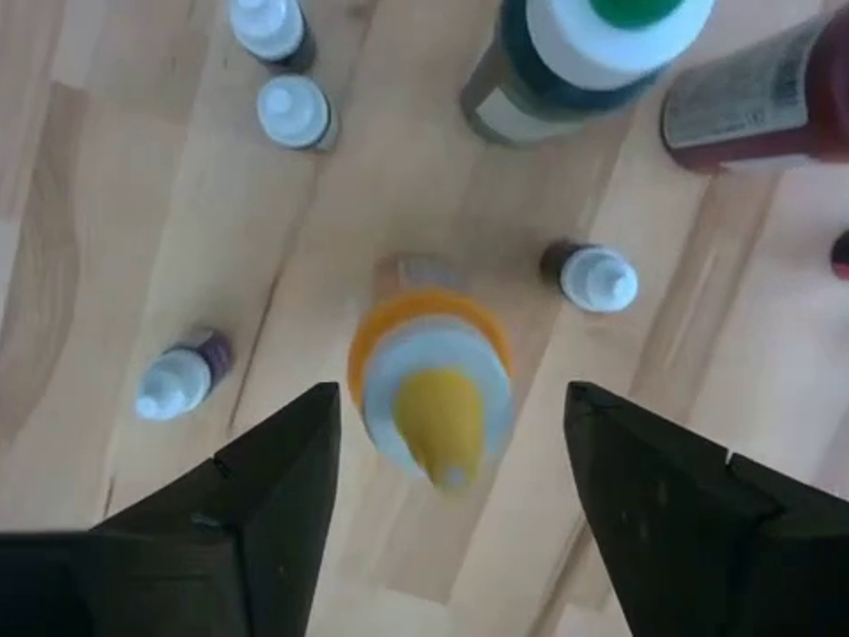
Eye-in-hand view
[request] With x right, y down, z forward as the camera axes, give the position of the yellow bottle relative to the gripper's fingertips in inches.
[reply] (-0.3, -0.4, -0.4)
